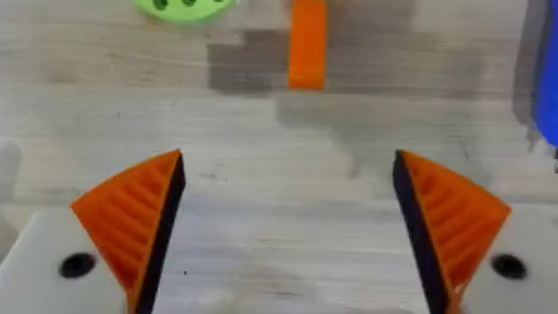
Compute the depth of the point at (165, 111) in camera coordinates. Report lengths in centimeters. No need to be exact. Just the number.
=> 34
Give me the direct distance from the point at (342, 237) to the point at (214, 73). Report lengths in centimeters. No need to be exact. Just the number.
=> 18
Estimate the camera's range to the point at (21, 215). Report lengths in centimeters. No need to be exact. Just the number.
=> 40
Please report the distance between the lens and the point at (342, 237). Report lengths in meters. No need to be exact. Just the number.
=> 0.39
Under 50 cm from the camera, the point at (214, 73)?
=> yes
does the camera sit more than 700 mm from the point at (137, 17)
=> no
